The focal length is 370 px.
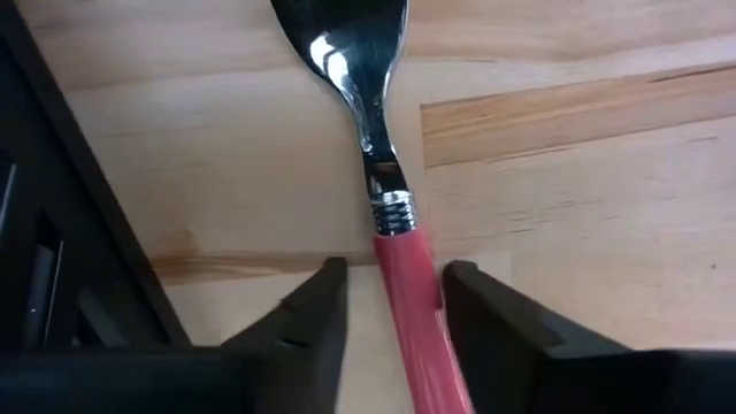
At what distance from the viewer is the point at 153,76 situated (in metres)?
0.085

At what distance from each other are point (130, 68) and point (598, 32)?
0.340 ft

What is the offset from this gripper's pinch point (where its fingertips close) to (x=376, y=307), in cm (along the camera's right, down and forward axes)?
(-0.8, 1.1, 0.3)

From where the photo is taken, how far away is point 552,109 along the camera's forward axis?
0.086 metres

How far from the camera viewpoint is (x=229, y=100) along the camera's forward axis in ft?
0.282

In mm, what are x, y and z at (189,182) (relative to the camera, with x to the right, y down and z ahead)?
(-48, -7, 98)

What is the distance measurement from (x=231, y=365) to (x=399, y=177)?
0.062m

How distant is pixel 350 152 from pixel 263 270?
0.156 feet

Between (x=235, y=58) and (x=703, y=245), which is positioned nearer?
(x=235, y=58)

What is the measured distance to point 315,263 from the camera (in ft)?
0.361

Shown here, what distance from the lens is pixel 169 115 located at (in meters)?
0.089

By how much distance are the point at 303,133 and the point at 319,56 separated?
0.019 m

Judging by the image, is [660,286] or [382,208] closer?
[382,208]

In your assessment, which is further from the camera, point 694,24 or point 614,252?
point 614,252

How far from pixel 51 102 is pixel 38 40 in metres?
0.013

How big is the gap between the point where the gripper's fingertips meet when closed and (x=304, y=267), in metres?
0.030

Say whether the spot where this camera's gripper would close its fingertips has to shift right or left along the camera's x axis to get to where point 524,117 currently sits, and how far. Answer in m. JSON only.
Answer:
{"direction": "right", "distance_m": 0.026}

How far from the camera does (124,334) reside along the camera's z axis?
0.097 m

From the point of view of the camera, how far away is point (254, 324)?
0.215 ft

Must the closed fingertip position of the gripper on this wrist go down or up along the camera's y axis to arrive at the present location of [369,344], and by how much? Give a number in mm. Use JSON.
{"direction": "down", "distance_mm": 25}

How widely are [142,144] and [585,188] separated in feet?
0.374

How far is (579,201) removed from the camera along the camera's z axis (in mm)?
97

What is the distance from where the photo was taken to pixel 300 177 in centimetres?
9.5

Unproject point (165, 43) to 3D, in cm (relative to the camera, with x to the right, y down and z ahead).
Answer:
(-4.6, -3.7, 8.2)

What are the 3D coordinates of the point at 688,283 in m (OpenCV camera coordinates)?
(0.095, 0.022, 0.109)
